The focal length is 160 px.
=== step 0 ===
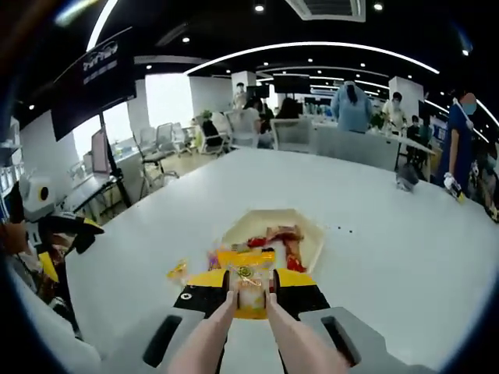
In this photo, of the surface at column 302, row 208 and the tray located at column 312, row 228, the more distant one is the surface at column 302, row 208.
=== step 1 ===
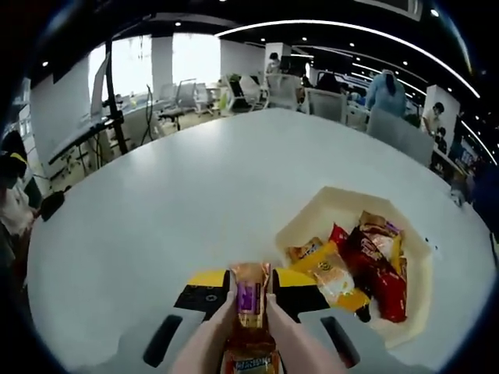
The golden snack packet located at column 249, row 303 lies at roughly 86mm from the camera.
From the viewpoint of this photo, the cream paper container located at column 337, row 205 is 198mm away.
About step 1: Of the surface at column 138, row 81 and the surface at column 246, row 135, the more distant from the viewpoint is the surface at column 138, row 81.
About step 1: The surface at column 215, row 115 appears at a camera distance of 3745mm.
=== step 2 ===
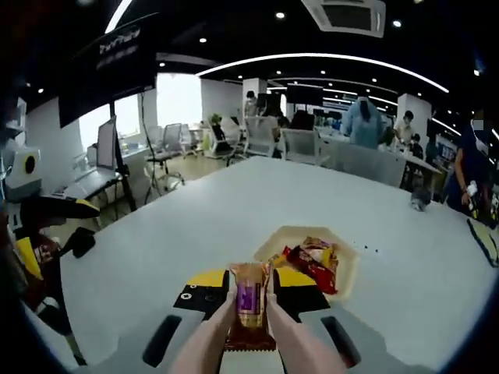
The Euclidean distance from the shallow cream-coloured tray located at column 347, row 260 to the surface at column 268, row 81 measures 6959mm.
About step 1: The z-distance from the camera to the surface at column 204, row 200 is 225mm.
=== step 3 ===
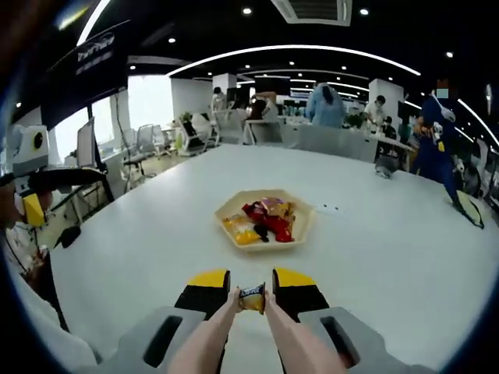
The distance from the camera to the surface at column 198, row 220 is 380mm.
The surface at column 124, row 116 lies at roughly 3197mm from the camera.
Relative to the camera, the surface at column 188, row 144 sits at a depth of 2204mm.
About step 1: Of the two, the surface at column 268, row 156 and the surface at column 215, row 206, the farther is the surface at column 268, row 156.
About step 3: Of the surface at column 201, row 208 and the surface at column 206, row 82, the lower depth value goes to the surface at column 201, row 208.
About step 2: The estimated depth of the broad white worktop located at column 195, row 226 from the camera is 428mm.
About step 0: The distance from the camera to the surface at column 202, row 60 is 3523mm.
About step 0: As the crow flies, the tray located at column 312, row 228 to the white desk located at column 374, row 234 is 184mm.
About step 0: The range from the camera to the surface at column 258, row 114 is 1955mm.
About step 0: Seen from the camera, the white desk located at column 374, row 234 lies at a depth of 331mm.
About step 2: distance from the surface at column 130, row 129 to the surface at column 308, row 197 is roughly 4715mm
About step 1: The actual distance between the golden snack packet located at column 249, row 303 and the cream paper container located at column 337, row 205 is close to 168mm.
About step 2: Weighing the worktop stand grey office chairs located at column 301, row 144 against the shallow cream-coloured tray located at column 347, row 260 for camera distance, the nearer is the shallow cream-coloured tray.
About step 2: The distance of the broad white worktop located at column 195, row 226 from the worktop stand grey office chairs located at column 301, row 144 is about 1566mm.
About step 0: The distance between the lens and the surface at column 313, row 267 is 257mm.
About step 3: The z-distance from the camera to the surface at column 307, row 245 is 303mm.
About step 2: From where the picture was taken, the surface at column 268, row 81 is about 5476mm away.
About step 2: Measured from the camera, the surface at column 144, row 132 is 3599mm away.
